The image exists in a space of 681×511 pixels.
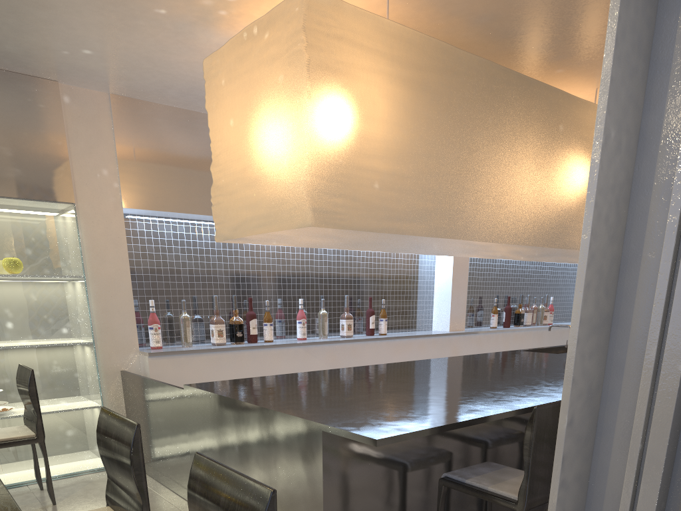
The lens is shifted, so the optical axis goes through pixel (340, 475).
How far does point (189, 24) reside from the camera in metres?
1.31

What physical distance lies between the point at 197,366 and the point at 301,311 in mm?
604

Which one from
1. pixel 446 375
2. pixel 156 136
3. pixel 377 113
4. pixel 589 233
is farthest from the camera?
pixel 156 136

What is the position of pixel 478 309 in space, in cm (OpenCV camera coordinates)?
(84, -100, 331)

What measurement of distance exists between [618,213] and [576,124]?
1.40 metres

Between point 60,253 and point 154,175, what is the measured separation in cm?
43

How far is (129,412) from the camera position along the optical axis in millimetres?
1990

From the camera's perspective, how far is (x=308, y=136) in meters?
1.11

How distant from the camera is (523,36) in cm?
138

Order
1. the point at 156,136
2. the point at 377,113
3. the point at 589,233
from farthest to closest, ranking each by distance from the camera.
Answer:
the point at 156,136, the point at 377,113, the point at 589,233

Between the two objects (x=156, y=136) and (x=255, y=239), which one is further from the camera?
(x=156, y=136)

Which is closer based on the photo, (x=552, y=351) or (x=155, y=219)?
(x=155, y=219)

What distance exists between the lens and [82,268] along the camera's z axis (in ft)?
5.93

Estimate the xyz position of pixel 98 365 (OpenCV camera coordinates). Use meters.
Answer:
(-0.85, -0.39, 1.92)

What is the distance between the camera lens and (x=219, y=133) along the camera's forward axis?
4.47 ft

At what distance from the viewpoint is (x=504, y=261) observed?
336 centimetres

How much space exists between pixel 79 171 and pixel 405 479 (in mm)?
1470

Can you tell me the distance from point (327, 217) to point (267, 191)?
19 centimetres

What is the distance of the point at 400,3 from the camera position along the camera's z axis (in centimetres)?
122

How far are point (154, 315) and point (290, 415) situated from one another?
3.77 feet

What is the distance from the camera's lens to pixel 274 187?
1.23m

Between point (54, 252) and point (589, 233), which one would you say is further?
point (54, 252)

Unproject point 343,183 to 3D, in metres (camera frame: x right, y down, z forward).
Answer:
(0.01, -0.63, 1.19)
